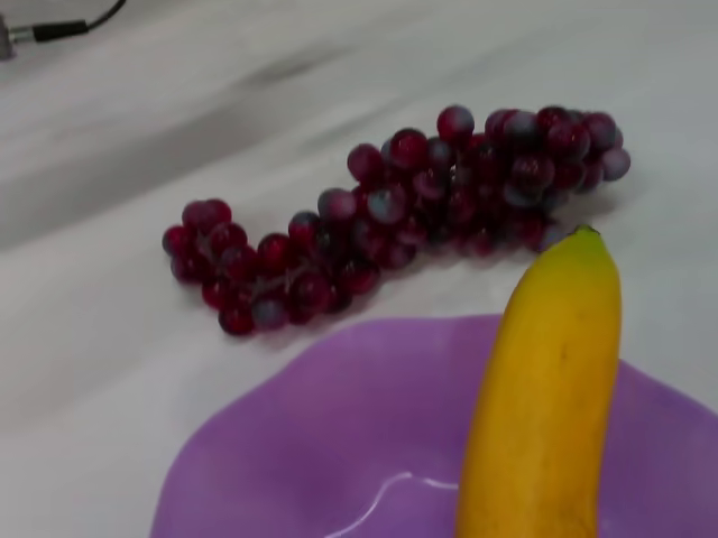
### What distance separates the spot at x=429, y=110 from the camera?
44.0 cm or so.

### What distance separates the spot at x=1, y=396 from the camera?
33.0 cm or so.

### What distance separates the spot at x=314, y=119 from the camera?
44.3 cm or so.

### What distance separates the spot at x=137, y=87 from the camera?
48.0 cm or so.

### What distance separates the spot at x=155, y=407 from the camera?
31.9 cm or so.

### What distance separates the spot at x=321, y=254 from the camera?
32.6 cm or so.

